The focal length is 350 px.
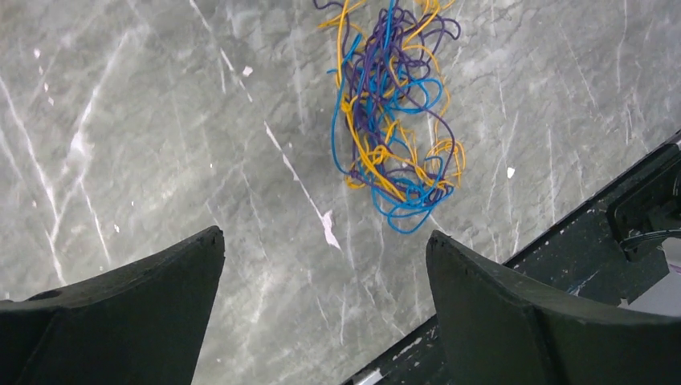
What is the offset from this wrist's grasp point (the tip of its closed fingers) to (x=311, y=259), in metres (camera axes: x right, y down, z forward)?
(-0.016, 0.034, 0.127)

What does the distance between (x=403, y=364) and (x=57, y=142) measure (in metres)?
0.314

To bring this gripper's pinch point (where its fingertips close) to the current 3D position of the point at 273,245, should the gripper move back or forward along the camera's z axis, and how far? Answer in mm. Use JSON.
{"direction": "forward", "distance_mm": 118}

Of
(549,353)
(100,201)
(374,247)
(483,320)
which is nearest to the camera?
(549,353)

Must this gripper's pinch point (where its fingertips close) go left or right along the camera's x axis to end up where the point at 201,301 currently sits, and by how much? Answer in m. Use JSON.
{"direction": "left", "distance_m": 0.043}

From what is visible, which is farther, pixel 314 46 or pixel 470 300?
pixel 314 46

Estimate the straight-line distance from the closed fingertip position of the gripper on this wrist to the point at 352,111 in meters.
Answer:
0.127

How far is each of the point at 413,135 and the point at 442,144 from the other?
0.093 feet

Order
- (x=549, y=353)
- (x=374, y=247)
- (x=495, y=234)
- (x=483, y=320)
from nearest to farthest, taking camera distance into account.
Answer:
(x=549, y=353)
(x=483, y=320)
(x=374, y=247)
(x=495, y=234)

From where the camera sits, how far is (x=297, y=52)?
0.258 metres

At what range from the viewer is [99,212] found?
233 millimetres

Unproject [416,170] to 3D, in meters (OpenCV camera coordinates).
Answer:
(0.064, -0.020, 0.291)

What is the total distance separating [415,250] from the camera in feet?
0.984

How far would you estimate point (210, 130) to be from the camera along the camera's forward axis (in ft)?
0.810

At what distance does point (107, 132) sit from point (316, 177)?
14.6cm

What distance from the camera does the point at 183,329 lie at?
0.110 meters

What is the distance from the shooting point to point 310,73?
262 millimetres

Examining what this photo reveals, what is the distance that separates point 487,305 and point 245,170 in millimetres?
205

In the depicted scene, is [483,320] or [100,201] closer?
[483,320]

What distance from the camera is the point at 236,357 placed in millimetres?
268

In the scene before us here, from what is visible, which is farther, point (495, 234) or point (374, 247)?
point (495, 234)

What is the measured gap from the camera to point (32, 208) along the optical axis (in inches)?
8.76

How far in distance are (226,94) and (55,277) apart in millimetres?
170

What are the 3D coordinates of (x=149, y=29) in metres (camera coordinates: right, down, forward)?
(-0.128, -0.111, 0.231)

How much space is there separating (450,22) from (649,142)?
261 millimetres

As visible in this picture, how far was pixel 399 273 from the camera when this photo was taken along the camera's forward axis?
0.978ft

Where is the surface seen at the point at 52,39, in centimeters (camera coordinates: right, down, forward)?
(-18.2, -9.8, 21.7)
